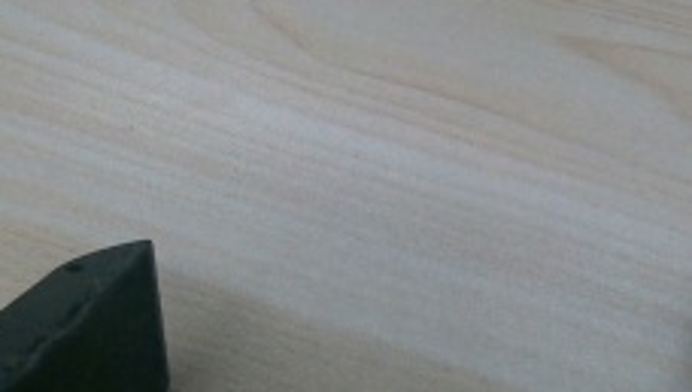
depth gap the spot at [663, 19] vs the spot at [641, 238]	0.024m
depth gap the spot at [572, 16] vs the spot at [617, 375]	0.037m
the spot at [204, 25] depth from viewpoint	0.136m
